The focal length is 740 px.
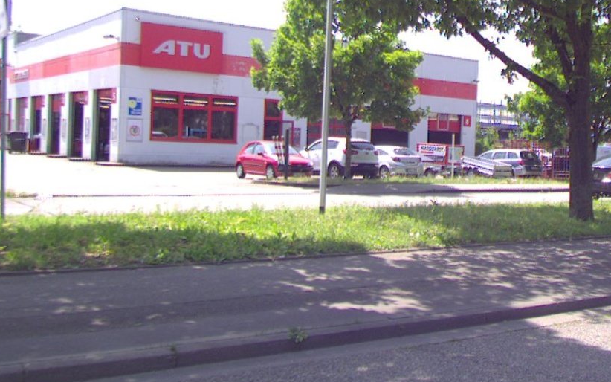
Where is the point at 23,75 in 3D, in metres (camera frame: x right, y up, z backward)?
(-18.22, 7.37, -51.27)

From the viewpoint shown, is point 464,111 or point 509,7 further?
point 464,111

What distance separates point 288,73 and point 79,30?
19.7 m

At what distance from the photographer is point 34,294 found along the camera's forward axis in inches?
284

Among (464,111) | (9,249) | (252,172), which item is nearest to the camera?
(9,249)

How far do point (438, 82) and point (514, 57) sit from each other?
103 ft

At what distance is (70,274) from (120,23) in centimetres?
2873

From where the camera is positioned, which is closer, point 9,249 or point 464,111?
point 9,249

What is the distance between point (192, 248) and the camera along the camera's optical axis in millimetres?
9191

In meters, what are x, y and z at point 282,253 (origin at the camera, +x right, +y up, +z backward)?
(-0.26, -0.76, -9.47)

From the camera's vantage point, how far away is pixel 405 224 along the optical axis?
39.5ft

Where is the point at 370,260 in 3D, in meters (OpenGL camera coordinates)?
(0.84, -0.84, -9.29)

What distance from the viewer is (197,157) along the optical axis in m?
37.4

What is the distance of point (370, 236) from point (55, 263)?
165 inches

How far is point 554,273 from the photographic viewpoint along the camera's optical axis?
882 centimetres

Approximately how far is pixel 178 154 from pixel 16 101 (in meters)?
22.5

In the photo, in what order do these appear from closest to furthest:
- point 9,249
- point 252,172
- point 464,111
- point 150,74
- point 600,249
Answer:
point 9,249, point 600,249, point 252,172, point 150,74, point 464,111

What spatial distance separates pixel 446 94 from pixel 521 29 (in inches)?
1132

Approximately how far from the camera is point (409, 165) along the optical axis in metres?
28.9

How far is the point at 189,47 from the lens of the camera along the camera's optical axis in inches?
1437

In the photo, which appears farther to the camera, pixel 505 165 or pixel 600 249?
pixel 505 165

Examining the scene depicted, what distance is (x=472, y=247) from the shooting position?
34.6 feet

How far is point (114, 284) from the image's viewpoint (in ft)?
25.3
